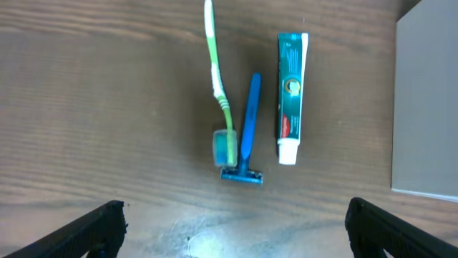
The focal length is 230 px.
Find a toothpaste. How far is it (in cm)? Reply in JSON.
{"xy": [293, 41], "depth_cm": 25.3}
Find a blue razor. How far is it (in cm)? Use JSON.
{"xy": [239, 174], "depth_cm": 22.8}
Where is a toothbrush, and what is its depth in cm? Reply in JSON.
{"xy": [218, 90], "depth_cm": 24.9}
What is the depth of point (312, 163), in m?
0.238
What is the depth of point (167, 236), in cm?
22.8
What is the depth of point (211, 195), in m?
0.234
